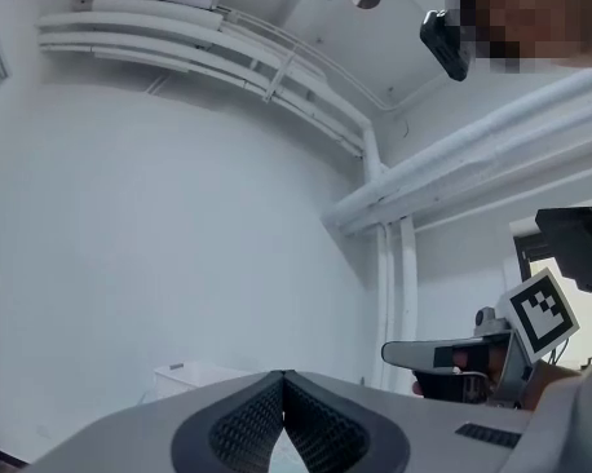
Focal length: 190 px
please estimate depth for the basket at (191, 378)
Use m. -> ~0.59m
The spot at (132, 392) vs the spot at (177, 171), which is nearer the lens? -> The spot at (132, 392)
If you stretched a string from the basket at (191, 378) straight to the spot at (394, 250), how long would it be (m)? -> ~1.46m
